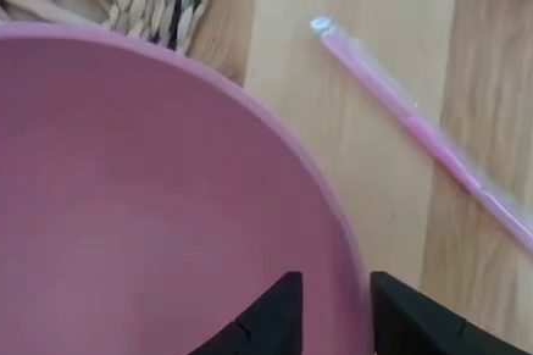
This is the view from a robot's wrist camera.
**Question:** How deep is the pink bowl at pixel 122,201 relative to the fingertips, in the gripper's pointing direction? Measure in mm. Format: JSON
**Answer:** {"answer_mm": 34}

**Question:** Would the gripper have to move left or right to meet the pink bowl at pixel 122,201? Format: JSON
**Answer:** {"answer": "left"}

